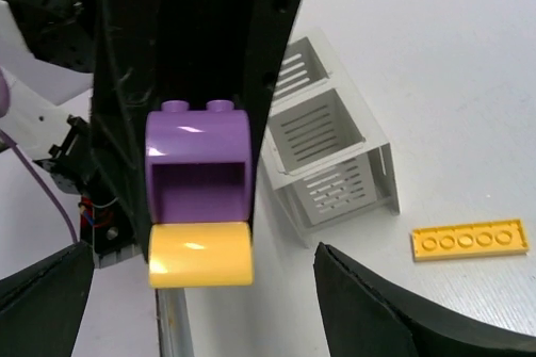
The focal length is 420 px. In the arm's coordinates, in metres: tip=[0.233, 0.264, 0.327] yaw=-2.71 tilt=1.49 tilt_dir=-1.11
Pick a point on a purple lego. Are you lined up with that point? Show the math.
Purple lego: at (197, 158)
Spot straight below the gripper: (203, 253)
Error right in the image ≈ 0.013 m
Error up in the image ≈ 0.013 m
Image right, in the arm's axes = (cos(yaw), sin(yaw)) = (cos(-2.71), sin(-2.71)) = (-0.908, -0.418)
Image up, in the arm's axes = (-sin(yaw), cos(yaw)) = (0.418, -0.908)
Move = error right · image right + error up · image up = 0.013 · (-0.908, -0.418) + 0.013 · (0.418, -0.908) = (-0.006, -0.017) m
Goal = tip + move = (0.233, 0.264) + (-0.006, -0.017) = (0.227, 0.247) m
Length of the move = √((-0.006)² + (-0.017)²) = 0.018 m
Lined up (within 0.02 m)? 0.018 < 0.02, so yes
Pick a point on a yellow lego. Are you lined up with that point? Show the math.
Yellow lego: at (491, 238)
Spot straight below the gripper: (203, 253)
Error right in the image ≈ 0.161 m
Error up in the image ≈ 0.126 m
Image right, in the arm's axes = (cos(yaw), sin(yaw)) = (cos(-2.71), sin(-2.71)) = (-0.908, -0.418)
Image up, in the arm's axes = (-sin(yaw), cos(yaw)) = (0.418, -0.908)
Move = error right · image right + error up · image up = 0.161 · (-0.908, -0.418) + 0.126 · (0.418, -0.908) = (-0.094, -0.182) m
Goal = tip + move = (0.233, 0.264) + (-0.094, -0.182) = (0.139, 0.082) m
Length of the move = √((-0.094)² + (-0.182)²) = 0.205 m
Lined up (within 0.02 m)? 0.205 ≥ 0.02, so no
